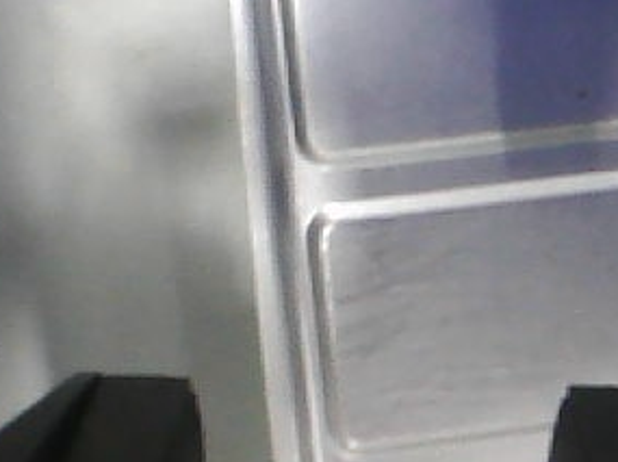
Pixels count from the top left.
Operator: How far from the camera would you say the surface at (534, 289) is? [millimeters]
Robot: The distance from the camera to the surface at (534, 289) is 168 millimeters.
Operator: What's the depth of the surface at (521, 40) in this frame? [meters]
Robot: In camera coordinates, the surface at (521, 40) has a depth of 0.159 meters.
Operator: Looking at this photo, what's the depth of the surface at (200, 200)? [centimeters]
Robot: The surface at (200, 200) has a depth from the camera of 16.4 centimeters.
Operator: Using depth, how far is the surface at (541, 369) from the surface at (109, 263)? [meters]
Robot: A straight line from the surface at (541, 369) to the surface at (109, 263) would be 0.070 meters long.
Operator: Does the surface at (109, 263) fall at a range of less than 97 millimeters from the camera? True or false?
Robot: false
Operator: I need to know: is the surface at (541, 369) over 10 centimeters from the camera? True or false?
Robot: true
